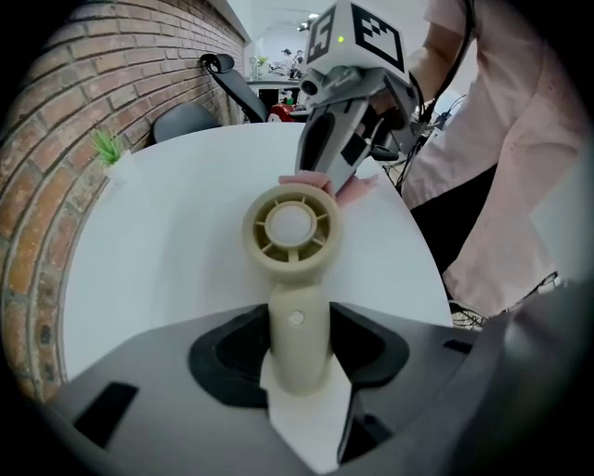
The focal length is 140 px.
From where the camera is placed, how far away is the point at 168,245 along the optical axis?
120mm

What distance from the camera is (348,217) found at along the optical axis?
0.526 feet

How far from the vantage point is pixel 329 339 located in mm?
78

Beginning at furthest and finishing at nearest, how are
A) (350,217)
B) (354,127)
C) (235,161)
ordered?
(235,161), (350,217), (354,127)

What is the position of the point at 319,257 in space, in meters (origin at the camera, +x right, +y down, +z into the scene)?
(0.012, 0.012, 0.077)

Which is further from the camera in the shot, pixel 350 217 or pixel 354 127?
pixel 350 217

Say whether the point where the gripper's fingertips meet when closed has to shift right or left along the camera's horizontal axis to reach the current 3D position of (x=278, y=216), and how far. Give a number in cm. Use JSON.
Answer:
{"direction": "left", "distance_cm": 2.1}

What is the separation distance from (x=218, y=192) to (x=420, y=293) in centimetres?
27.2

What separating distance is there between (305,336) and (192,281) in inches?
4.38

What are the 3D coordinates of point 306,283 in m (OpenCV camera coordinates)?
(0.006, 0.029, 0.084)

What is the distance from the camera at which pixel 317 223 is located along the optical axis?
89mm

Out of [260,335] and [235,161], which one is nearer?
[260,335]

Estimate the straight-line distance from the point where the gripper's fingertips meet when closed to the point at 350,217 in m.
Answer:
0.107

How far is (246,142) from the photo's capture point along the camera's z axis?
0.219 metres

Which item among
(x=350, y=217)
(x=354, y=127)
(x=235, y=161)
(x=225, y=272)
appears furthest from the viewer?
(x=235, y=161)

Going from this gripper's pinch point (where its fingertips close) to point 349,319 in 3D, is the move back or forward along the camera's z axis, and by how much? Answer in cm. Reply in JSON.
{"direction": "back", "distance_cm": 4.3}

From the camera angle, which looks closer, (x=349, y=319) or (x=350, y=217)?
(x=349, y=319)

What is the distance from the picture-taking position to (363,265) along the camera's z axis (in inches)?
5.23

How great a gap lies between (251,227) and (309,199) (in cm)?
4.5

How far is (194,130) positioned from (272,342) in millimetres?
695

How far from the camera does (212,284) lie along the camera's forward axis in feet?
0.363

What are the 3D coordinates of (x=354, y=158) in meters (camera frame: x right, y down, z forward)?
(0.050, -0.069, 0.108)

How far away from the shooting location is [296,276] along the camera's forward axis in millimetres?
77

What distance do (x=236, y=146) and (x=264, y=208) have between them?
203 millimetres

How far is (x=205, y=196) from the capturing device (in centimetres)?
15.5

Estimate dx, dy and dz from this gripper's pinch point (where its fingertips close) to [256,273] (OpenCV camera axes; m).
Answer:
(-0.046, -0.019, 0.011)

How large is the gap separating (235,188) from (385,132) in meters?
0.189
